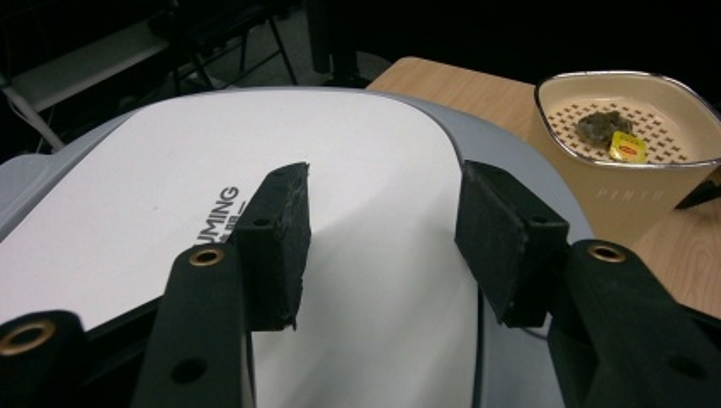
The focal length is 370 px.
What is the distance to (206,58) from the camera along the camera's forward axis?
87.07 inches

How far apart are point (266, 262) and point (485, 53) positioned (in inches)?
49.87

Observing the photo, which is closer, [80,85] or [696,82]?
[696,82]

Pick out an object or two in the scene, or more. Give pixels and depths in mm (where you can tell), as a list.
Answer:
- yellow tag [628,148]: 327 mm
- white lid [169,186]

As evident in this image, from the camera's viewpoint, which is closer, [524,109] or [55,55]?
[524,109]

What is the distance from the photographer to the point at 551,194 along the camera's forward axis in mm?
114

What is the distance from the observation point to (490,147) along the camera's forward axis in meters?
0.135

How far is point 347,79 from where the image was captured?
1.717 metres

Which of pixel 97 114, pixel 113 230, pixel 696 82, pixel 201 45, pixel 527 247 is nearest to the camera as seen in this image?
pixel 527 247

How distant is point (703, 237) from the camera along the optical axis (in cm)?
38.4

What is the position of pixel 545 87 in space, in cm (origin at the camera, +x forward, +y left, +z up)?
(36.7, -18.4, 11.7)

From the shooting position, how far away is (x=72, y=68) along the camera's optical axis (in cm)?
159.3

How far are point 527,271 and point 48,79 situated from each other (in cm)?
205.9

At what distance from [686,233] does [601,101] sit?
16.9 cm

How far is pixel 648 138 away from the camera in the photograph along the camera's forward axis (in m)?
0.339

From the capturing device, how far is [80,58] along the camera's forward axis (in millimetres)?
1632

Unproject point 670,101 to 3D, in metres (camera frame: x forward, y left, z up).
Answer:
(0.351, -0.297, 0.099)

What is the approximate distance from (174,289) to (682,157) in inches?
16.12
